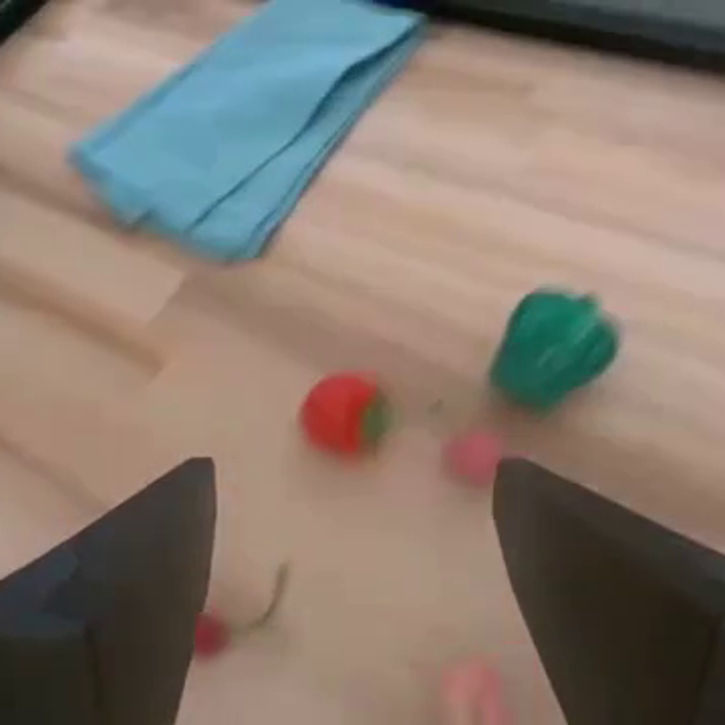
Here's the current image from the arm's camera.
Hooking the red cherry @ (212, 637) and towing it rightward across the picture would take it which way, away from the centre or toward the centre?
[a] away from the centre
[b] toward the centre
b
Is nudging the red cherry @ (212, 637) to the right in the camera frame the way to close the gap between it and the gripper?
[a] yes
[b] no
a
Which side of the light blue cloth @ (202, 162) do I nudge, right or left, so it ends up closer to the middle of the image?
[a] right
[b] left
b
